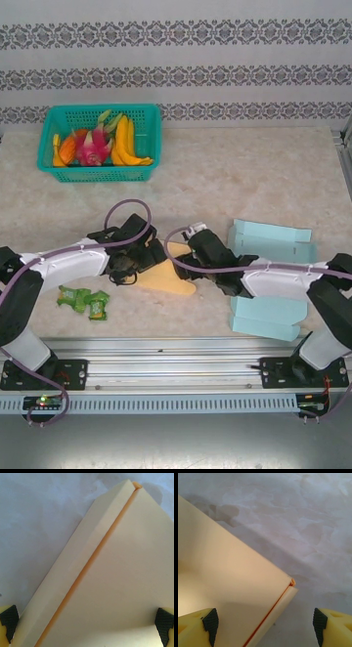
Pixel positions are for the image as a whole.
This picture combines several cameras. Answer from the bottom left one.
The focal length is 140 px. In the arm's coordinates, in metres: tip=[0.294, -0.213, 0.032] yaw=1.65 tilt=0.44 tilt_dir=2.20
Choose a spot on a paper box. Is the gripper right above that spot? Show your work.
Paper box: pixel (124, 581)
Where the gripper would land: (86, 613)
Error right in the picture: about 0.013 m
Error up in the picture: about 0.027 m
Picture right, in the arm's axes = (cos(yaw), sin(yaw)) = (cos(1.65), sin(1.65)) = (-0.079, 0.997)
Picture up, in the arm's axes = (-sin(yaw), cos(yaw)) = (-0.997, -0.079)
Move = error right * picture right + error up * picture up = 0.013 * (-0.079, 0.997) + 0.027 * (-0.997, -0.079) = (-0.028, 0.011) m
Goal = tip + move = (0.294, -0.213) + (-0.028, 0.011) = (0.266, -0.202) m
Length of the move = sqrt((-0.028)^2 + 0.011^2) = 0.030 m
Lined up (within 0.02 m)? 0.030 >= 0.02, so no
